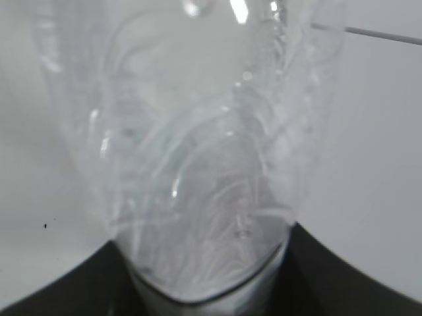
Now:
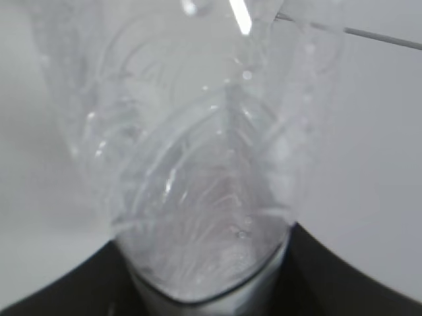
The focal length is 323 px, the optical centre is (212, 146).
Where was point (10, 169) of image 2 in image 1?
[68, 187]
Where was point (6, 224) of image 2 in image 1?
[63, 239]
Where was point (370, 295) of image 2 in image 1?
on the gripper
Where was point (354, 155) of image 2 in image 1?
[398, 163]
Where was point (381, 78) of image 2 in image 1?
out of view
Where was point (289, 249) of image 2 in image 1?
on the gripper
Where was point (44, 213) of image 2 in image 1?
[96, 228]
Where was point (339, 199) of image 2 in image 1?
[384, 208]
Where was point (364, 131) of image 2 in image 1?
[407, 139]
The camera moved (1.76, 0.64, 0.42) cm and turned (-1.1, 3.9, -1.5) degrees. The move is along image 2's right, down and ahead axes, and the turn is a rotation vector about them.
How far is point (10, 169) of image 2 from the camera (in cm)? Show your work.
Same point in image 1: (68, 187)
Lens distortion: small
With the camera's turn undone = (68, 187) rotated by (1.1, -3.9, 1.5) degrees = (40, 178)
Disparity in x = 40 - 10 = 30 px
Pixels from centre = 40 - 212 = -172 px
Depth = (focal length * move right - pixels from centre * move ahead) / disparity = (323 * 1.76 - (-172) * 0.42) / 30 = (568.48 - (-72.24)) / 30 = 640.72 / 30 = 21.4 cm
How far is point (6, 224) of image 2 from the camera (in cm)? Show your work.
Same point in image 1: (63, 239)
Lens distortion: small
With the camera's turn undone = (63, 239) rotated by (1.1, -3.9, 1.5) degrees = (34, 231)
Disparity in x = 34 - 6 = 28 px
Pixels from centre = 34 - 212 = -178 px
Depth = (focal length * move right - pixels from centre * move ahead) / disparity = (323 * 1.76 - (-178) * 0.42) / 28 = (568.48 - (-74.76)) / 28 = 643.24 / 28 = 23.0 cm
